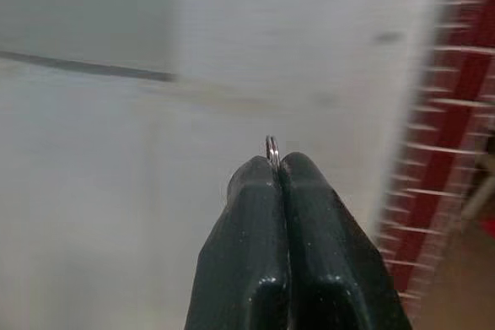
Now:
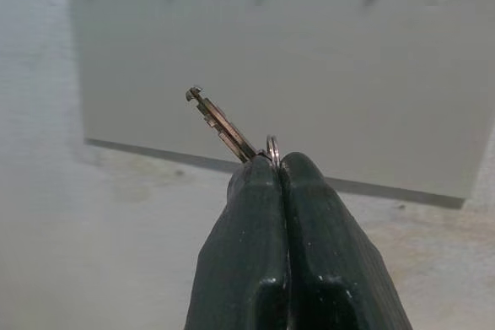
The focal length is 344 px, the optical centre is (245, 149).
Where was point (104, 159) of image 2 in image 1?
[104, 83]
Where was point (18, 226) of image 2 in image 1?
[17, 126]
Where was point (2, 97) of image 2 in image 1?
[29, 27]
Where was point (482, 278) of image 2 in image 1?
hidden
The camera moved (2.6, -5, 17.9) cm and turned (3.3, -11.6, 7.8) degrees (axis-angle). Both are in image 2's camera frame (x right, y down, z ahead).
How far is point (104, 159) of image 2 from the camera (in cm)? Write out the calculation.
Same point in image 1: (104, 83)
Lens distortion: small
Corrected for the turn = (104, 83) rotated by (-3.3, 11.6, -7.8) degrees = (175, 120)
Shift in x = 175 - 104 = 71 px
Pixels from centre = 175 - 245 = -70 px
Depth = (focal length × move right - pixels from centre × move ahead) / shift = (344 × 2.6 - (-70) × 17.9) / 71 = (894.4 - (-1253)) / 71 = 2147.4 / 71 = 30.2 cm
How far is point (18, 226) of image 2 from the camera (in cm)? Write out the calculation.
Same point in image 1: (17, 126)
Lens distortion: small
Corrected for the turn = (17, 126) rotated by (-3.3, 11.6, -7.8) degrees = (107, 171)
Shift in x = 107 - 18 = 89 px
Pixels from centre = 107 - 245 = -138 px
Depth = (focal length × move right - pixels from centre × move ahead) / shift = (344 × 2.6 - (-138) × 17.9) / 89 = (894.4 - (-2470.2)) / 89 = 3364.6 / 89 = 37.8 cm
